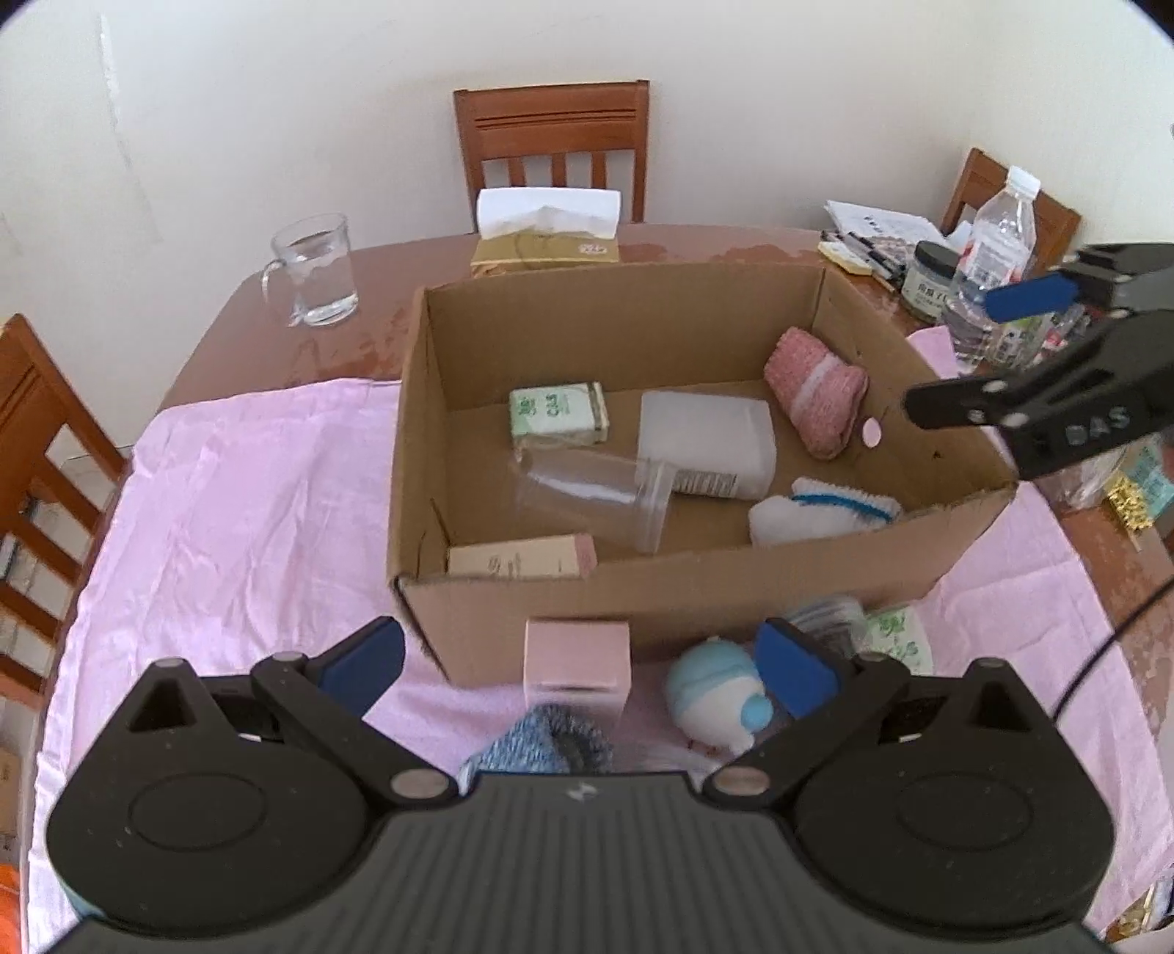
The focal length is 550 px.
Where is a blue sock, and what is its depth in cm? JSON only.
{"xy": [540, 742], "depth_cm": 17.7}
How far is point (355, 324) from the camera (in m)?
0.48
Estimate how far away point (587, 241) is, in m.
0.46
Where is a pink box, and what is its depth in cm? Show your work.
Location: (578, 654)
Edges: (524, 672), (630, 676)
Apparent size = √((630 - 524)² + (676 - 672)²) = 106 px
Physical size ≈ 3.8 cm
Depth = focal length · physical size / apparent size = 550 · 3.8 / 106 = 19.7 cm
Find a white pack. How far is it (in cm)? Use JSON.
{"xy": [705, 441], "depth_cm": 31.8}
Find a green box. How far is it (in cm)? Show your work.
Location: (560, 415)
Edges: (510, 420), (606, 412)
Apparent size = √((606 - 510)² + (420 - 412)²) = 96 px
Physical size ≈ 6.4 cm
Depth = focal length · physical size / apparent size = 550 · 6.4 / 96 = 36.7 cm
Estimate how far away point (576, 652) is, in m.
0.19
